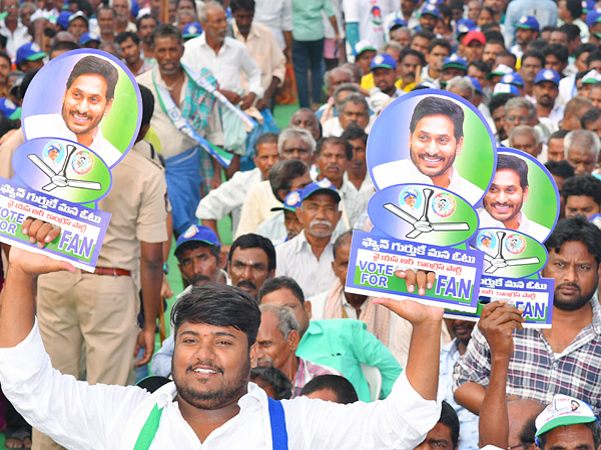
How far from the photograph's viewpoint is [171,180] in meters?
9.06

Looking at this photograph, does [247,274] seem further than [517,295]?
Yes

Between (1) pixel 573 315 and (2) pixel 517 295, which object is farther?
(1) pixel 573 315

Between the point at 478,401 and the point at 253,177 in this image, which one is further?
the point at 253,177

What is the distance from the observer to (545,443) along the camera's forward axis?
4.37m

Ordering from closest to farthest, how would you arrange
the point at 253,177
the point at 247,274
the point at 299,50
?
the point at 247,274 < the point at 253,177 < the point at 299,50

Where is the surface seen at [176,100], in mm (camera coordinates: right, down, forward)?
(-755, -764, 9227)

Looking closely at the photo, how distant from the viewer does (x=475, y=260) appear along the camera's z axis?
3.57 metres

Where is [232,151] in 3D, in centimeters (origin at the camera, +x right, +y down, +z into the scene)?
(-42, -46, 941)

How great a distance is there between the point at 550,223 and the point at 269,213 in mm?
3383

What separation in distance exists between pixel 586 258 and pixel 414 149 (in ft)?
4.79

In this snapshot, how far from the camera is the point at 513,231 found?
4207 millimetres

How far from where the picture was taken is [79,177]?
3.51 m

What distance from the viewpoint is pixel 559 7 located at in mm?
16767

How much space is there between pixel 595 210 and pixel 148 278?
199 centimetres

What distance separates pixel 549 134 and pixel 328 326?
407 centimetres

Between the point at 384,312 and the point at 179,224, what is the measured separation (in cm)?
326

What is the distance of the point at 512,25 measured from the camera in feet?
50.0

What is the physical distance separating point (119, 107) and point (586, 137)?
476 cm

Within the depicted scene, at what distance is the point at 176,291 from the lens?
10810 millimetres

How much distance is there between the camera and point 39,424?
3.53 meters

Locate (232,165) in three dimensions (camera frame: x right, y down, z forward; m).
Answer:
(-0.44, -0.39, 9.79)

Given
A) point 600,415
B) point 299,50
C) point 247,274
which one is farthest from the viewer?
point 299,50
